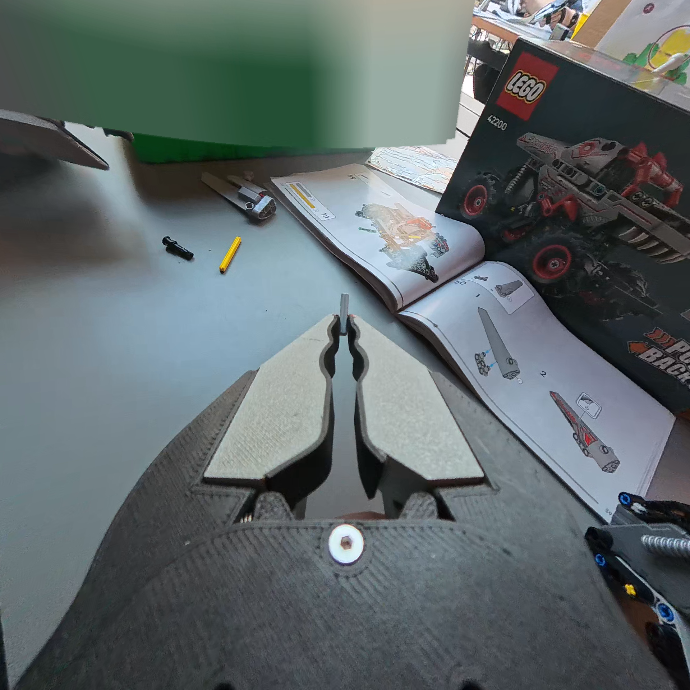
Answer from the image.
Input: What's the distance from my viewpoint to the surface at (555, 359)?
Options: 48.2 cm | 23.1 cm | 100.4 cm | 209.2 cm
Output: 23.1 cm
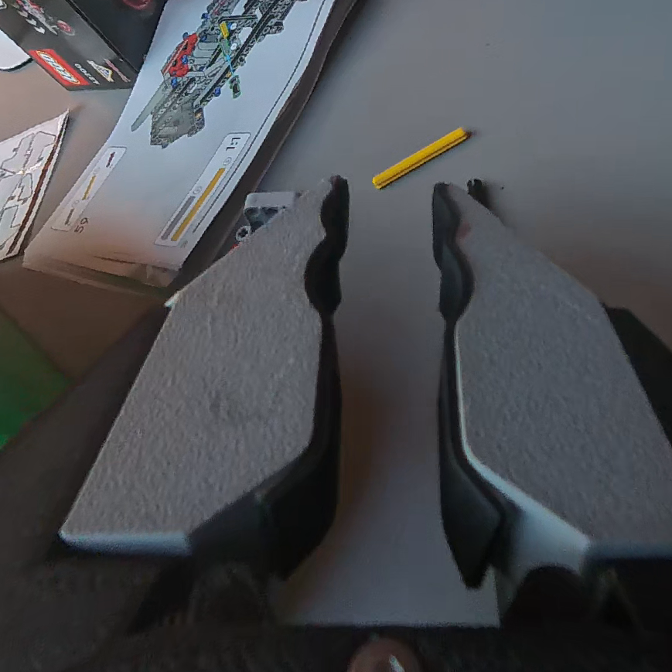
Input: What's the distance from my viewpoint to the surface at (642, 205)?
Options: 17.7 cm | 6.1 cm | 10.4 cm | 30.1 cm
Output: 17.7 cm
